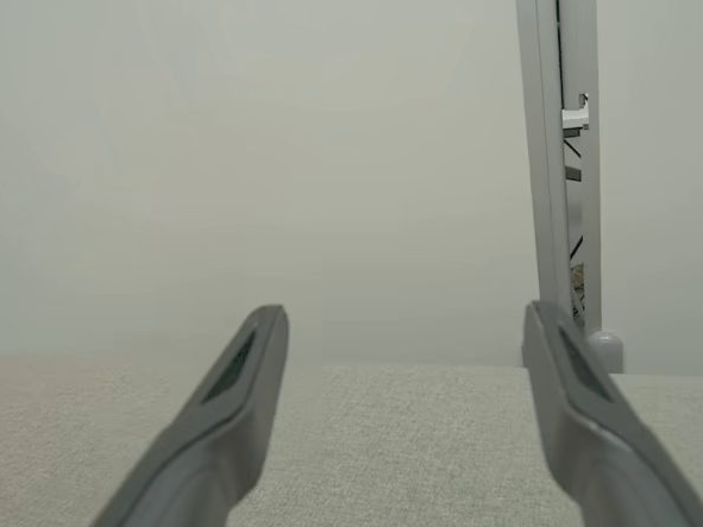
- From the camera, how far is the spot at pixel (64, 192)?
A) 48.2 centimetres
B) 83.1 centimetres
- B
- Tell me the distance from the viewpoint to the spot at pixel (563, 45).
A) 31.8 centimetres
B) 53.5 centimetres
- B
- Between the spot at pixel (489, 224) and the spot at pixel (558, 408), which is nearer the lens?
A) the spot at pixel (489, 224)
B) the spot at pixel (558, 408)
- B
